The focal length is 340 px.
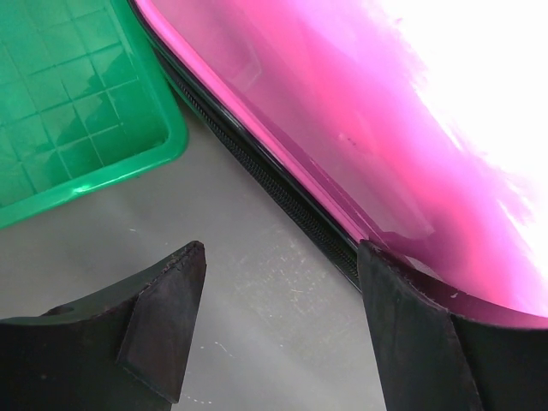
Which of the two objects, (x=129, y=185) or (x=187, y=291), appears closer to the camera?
(x=187, y=291)

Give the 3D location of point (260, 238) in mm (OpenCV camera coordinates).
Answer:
(-15, 27, 281)

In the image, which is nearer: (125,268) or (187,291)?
(187,291)

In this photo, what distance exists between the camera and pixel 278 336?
11.31 inches

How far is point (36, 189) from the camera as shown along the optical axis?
0.25 m

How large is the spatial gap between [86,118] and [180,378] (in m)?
0.22

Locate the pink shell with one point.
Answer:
(342,111)

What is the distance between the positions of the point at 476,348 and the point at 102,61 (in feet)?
0.96

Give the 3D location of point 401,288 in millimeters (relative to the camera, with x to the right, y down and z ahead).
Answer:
(35, 24, 96)

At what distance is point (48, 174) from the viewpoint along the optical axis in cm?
25.2

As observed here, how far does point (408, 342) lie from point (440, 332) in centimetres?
2.1

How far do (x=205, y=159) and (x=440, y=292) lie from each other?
218 mm

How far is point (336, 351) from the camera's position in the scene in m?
0.30

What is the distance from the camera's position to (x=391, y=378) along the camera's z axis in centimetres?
10.5

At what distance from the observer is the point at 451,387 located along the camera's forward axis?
0.07 metres

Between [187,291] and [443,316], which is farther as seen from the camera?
[187,291]

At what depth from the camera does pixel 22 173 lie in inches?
9.82

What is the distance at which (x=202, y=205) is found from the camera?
0.894ft
